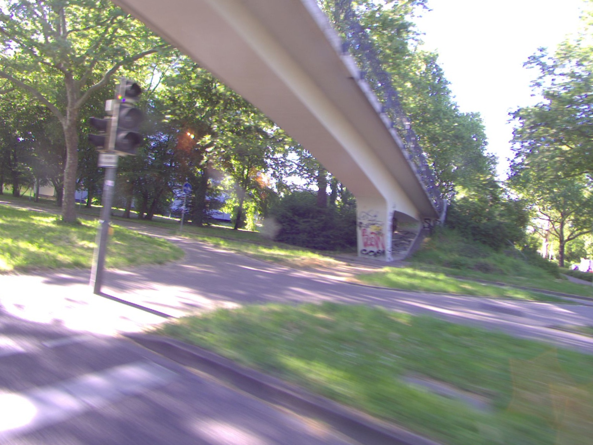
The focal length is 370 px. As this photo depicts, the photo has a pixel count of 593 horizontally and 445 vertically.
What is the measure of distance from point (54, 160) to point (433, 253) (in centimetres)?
3494

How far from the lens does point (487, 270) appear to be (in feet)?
60.2

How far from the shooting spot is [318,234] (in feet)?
70.1

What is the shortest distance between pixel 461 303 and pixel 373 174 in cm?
705

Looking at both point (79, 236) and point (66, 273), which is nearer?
point (66, 273)

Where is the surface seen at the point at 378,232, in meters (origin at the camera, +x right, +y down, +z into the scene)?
(4.17, 0.49, 18.43)

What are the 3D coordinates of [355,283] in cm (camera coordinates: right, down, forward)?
(170, 169, 1036)

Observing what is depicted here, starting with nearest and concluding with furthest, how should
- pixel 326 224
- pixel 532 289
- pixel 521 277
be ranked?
pixel 532 289
pixel 521 277
pixel 326 224

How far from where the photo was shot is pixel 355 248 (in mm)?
23399

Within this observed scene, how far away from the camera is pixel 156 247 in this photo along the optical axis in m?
13.3

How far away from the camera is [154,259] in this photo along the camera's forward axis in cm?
1031

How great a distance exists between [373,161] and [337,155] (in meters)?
2.53

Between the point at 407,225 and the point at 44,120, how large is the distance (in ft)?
101

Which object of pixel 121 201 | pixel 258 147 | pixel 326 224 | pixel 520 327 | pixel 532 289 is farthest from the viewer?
pixel 121 201

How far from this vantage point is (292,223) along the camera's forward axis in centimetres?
2278

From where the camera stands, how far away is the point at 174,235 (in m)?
20.5

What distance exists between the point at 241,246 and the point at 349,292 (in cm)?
982

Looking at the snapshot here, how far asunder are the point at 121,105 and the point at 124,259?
15.2 ft

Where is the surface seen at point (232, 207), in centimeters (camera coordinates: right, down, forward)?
(-599, -131, 3465)

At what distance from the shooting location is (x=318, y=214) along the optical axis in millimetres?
23015

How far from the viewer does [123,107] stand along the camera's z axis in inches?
242

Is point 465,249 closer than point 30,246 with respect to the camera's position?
No

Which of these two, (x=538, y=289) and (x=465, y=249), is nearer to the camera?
(x=538, y=289)
